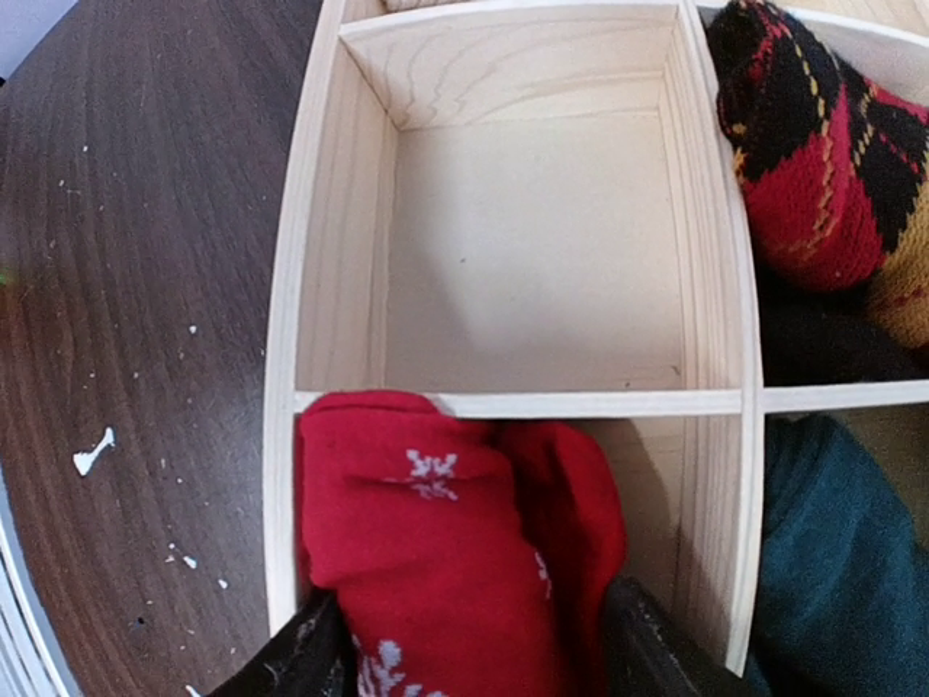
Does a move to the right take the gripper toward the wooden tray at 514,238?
yes
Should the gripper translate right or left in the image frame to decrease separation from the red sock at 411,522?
left
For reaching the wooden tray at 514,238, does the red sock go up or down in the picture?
up
